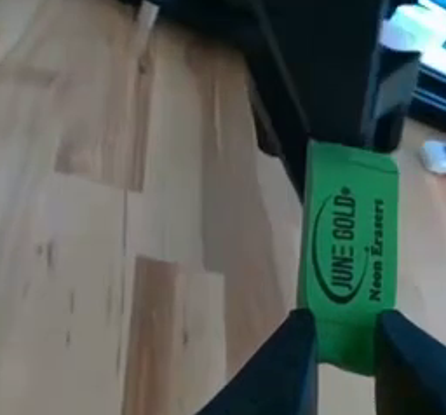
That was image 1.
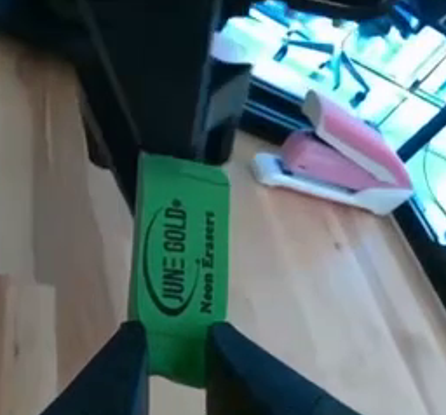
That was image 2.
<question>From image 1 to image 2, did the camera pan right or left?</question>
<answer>right</answer>
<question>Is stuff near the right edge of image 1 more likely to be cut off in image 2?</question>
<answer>no</answer>
